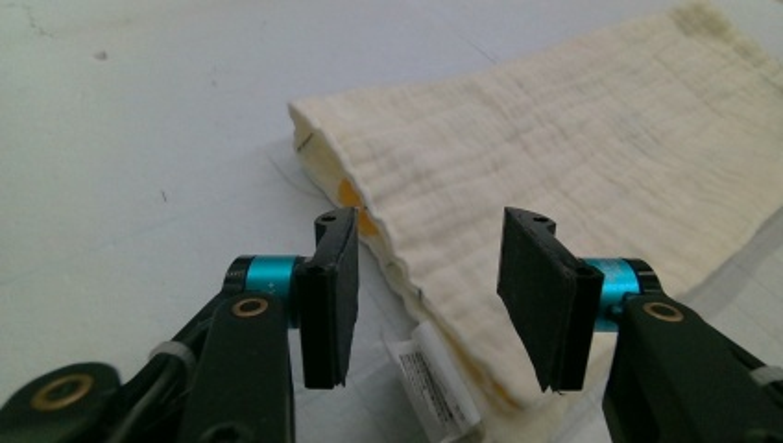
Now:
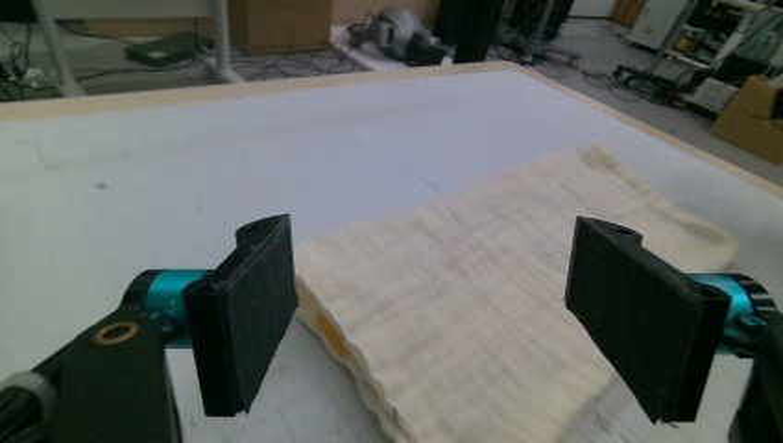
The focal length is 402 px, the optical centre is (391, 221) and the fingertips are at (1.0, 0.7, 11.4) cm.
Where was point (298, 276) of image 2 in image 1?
[320, 131]
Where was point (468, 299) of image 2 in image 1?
[530, 178]
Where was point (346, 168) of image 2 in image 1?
[383, 29]
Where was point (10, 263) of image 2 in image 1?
[10, 140]
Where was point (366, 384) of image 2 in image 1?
[391, 266]
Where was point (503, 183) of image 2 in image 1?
[580, 49]
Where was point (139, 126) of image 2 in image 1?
out of view
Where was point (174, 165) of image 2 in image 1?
[185, 33]
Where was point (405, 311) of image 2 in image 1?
[449, 182]
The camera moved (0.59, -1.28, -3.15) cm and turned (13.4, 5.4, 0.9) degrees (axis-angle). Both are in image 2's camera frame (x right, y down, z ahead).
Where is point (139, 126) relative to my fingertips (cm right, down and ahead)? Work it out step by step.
In image 1: out of view, so can't triangulate
Depth by eye ~ 28.3 cm
Right of the camera ~ -18.0 cm
Down from the camera ~ -6.8 cm
From the fingertips = (right, down, depth) - fingertips = (-18.0, -6.8, 28.3) - (1.0, 0.7, 11.4) = (-19.0, -7.5, 16.9) cm
Between the fingers? no
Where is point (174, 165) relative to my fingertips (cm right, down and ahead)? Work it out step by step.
In image 1: (185, 33)
Lens distortion: small
Corrected for the turn = (185, 33) rotated by (-13.4, -5.4, -0.9) degrees = (151, 135)
Disparity in y = 135 - 165 = -30 px
Pixels from centre = 135 - 221 = -86 px
Depth = (focal length * move down - pixels from centre * move ahead) / disparity = (402 * (-1.28) - (-86) * (-3.15)) / (-30) = (-514.56 - 270.9) / (-30) = -785.46 / (-30) = 26.2 cm
Right of the camera ~ -14.3 cm
Down from the camera ~ -3.7 cm
From the fingertips = (right, down, depth) - fingertips = (-14.3, -3.7, 26.2) - (1.0, 0.7, 11.4) = (-15.3, -4.4, 14.8) cm
Between the fingers? no
